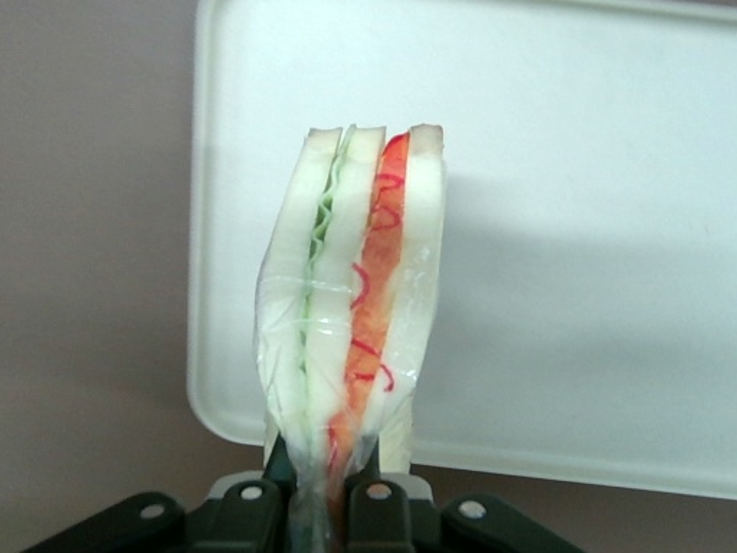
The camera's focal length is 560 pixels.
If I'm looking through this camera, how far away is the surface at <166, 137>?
roughly 30.4 cm
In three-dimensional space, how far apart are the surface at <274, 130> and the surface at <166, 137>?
roughly 6.0 cm
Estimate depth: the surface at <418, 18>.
roughly 28.0 cm
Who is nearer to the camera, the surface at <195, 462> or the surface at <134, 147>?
the surface at <134, 147>
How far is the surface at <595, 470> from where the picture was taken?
roughly 34.3 cm
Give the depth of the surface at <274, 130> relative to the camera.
roughly 29.8 cm
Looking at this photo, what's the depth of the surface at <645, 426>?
roughly 33.5 cm
